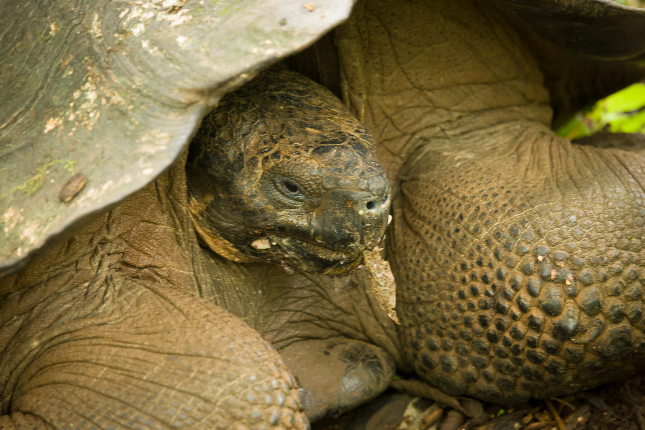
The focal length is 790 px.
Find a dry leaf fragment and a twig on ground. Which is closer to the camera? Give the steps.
Dry leaf fragment: pixel (382, 282), depth ≈ 48.8 cm
Twig on ground: pixel (427, 393), depth ≈ 54.9 cm
Compare the depths: 48.8 < 54.9
Answer: dry leaf fragment
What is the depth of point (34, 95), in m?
0.43
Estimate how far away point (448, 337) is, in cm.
52.2
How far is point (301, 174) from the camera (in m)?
0.46
